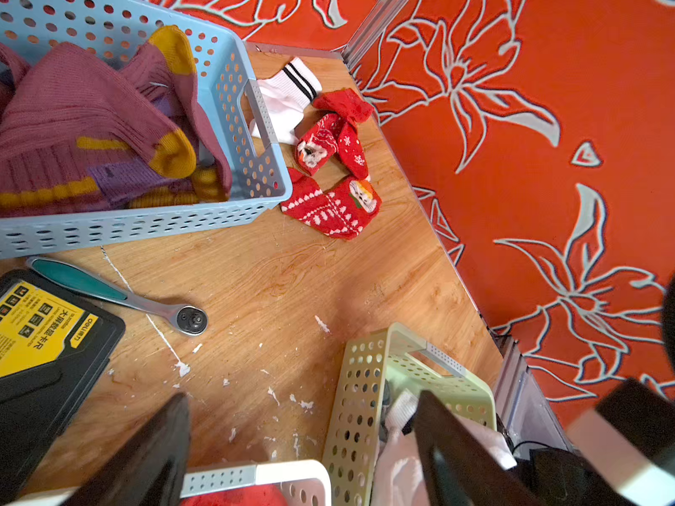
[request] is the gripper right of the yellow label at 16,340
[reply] Yes
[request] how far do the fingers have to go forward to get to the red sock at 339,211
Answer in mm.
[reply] ~350 millimeters
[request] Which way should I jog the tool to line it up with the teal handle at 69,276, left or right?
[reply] Left
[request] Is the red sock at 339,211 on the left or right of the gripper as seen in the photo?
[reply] Right
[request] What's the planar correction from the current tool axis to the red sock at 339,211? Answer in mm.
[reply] Right: 61 millimeters; down: 67 millimeters
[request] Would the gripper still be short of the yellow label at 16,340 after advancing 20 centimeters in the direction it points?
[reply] No
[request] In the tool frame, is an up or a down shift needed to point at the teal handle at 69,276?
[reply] Down
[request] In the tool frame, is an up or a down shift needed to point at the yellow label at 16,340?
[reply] Down
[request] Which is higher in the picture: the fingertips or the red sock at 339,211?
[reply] The red sock at 339,211
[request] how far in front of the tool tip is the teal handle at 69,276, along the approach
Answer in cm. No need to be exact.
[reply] ~13 centimeters
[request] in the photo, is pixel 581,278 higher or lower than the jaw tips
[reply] Higher
